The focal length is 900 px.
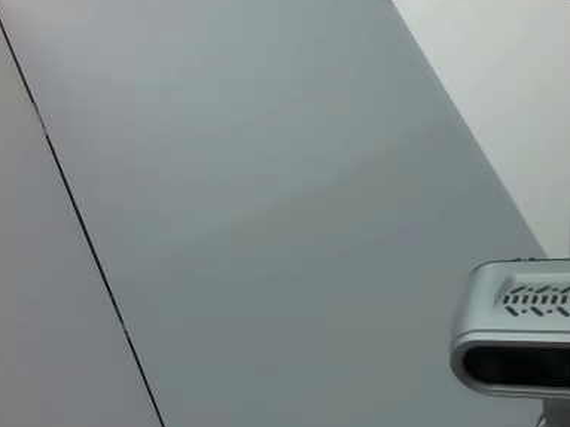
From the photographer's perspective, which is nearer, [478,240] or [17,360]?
[17,360]

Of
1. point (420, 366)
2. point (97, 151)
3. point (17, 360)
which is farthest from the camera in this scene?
point (97, 151)

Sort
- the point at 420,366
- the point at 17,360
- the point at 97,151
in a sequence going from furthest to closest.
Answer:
the point at 97,151, the point at 420,366, the point at 17,360

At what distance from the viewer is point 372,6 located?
984 mm

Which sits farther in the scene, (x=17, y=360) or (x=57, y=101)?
(x=57, y=101)

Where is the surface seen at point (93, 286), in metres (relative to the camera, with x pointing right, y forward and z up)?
(-0.206, 0.961, -0.078)

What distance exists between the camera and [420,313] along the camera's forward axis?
89.8 cm

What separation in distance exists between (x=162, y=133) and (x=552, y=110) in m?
2.005

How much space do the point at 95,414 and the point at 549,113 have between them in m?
2.219

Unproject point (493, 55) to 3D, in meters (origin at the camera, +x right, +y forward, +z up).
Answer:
(0.637, 2.883, 0.484)

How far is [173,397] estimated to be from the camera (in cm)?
94.2

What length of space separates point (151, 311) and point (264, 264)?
136 mm

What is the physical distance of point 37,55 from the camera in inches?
42.44

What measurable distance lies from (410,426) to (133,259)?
0.345 m

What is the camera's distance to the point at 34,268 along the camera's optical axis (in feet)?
2.853

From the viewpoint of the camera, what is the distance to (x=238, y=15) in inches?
40.10

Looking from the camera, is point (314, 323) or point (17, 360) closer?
point (17, 360)

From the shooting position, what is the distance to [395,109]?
952 millimetres

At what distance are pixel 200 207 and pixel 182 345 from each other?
151mm

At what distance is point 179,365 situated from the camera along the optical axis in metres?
0.949

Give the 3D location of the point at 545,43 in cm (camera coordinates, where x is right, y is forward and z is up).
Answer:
(78.1, 284.5, 51.0)

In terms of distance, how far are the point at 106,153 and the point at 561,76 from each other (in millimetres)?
2080

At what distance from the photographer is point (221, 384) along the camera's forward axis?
932mm
